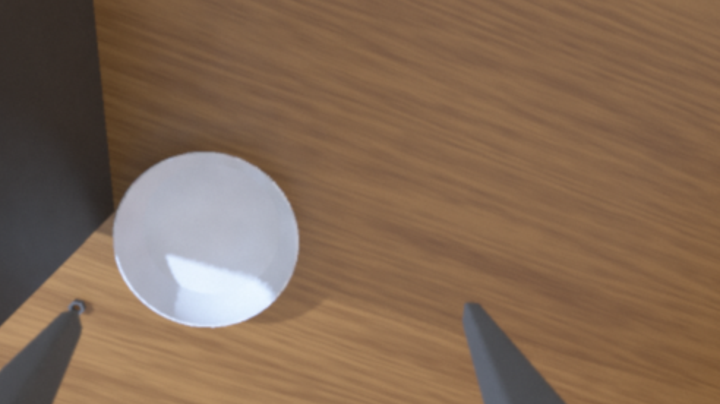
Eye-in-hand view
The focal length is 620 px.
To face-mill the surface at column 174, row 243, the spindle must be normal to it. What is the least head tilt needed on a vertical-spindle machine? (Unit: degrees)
0
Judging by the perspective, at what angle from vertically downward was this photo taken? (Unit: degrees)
17
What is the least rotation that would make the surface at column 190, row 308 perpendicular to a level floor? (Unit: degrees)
29
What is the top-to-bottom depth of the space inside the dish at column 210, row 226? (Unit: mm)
23
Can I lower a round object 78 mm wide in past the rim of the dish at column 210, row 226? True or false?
True
